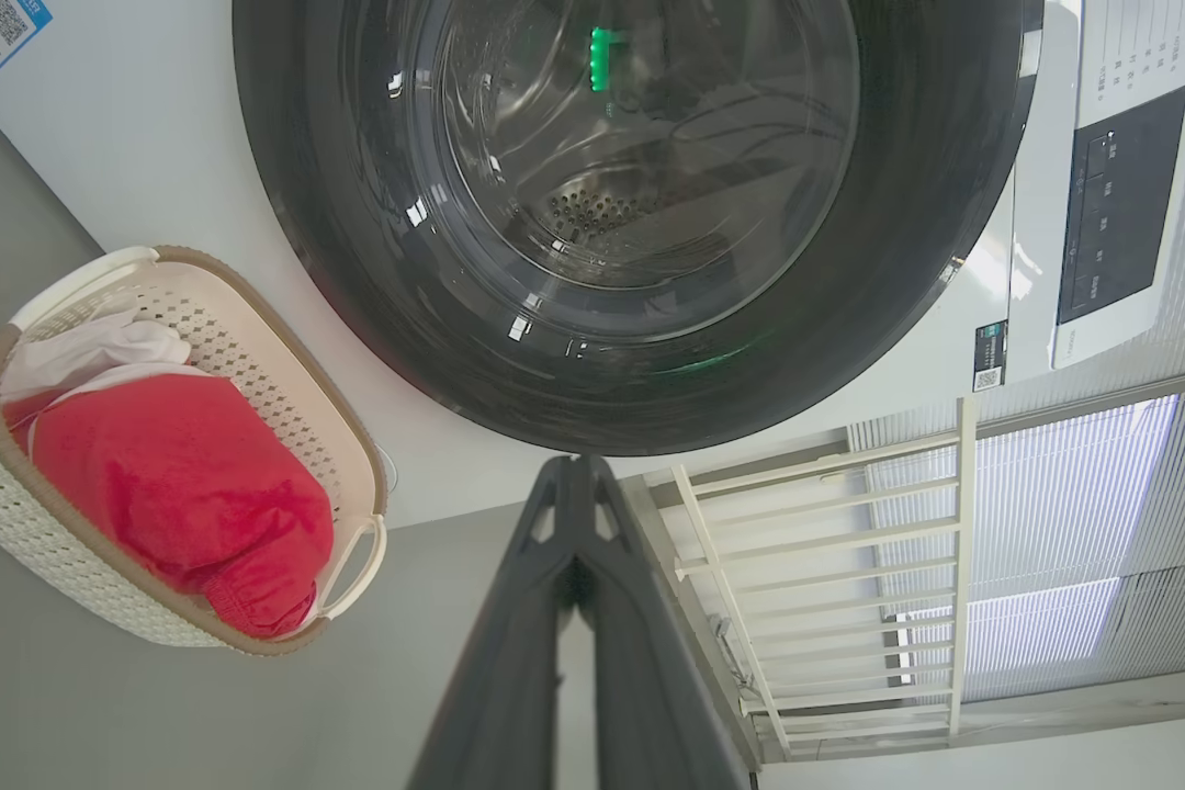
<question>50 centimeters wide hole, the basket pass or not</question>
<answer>yes</answer>
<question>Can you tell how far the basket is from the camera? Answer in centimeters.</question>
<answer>About 44.8 centimeters.</answer>
